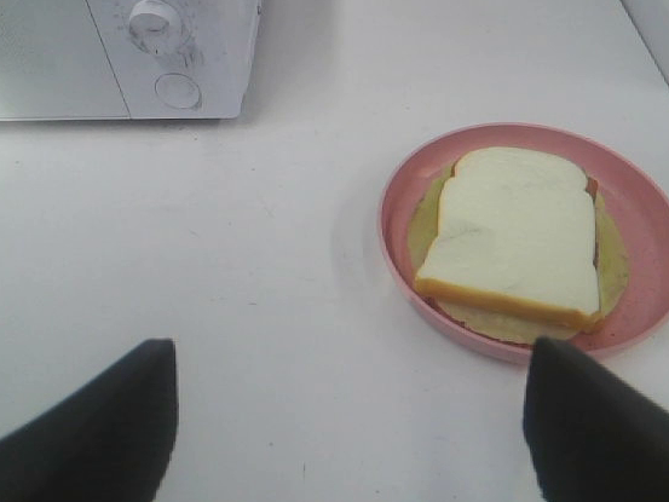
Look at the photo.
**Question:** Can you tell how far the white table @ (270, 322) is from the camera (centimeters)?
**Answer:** 41.5 cm

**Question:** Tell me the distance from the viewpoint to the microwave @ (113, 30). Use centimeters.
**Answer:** 45.1 cm

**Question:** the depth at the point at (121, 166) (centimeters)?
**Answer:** 51.2 cm

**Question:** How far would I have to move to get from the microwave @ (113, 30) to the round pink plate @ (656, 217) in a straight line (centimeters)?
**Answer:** 42.0 cm

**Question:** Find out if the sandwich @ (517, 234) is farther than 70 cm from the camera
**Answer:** No

